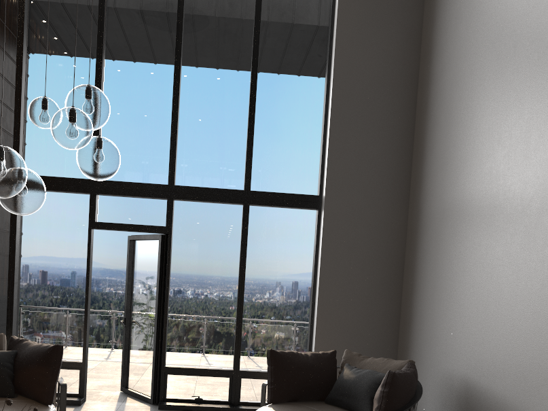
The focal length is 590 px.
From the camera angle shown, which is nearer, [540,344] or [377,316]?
[540,344]

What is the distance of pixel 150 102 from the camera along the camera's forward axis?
696cm

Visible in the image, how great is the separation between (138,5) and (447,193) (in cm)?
400

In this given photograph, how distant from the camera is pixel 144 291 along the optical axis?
7.02 metres

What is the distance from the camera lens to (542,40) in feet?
14.3

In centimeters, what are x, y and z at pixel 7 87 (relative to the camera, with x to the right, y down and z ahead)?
(-296, -128, 683)

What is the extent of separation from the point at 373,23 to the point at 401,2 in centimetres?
39

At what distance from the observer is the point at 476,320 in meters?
4.75

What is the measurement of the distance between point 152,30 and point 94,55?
707 millimetres

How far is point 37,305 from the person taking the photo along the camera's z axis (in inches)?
259

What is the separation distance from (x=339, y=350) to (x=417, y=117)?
271 cm

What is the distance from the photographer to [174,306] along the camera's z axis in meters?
6.72

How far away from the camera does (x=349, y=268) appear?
21.9 feet

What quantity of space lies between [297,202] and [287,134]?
804 millimetres

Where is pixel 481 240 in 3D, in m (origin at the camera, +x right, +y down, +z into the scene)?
(1.66, 0.28, 4.87)

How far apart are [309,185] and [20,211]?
174 inches

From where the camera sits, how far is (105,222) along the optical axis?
665 centimetres

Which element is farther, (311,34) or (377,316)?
(311,34)

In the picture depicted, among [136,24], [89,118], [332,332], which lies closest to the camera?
[89,118]

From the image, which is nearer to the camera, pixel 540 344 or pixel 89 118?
pixel 89 118

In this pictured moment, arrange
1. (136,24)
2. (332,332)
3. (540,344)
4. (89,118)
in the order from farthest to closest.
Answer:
(136,24) > (332,332) > (540,344) > (89,118)

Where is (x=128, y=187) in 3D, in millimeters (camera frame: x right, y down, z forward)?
(-1623, -200, 6722)

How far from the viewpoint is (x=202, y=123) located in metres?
6.99
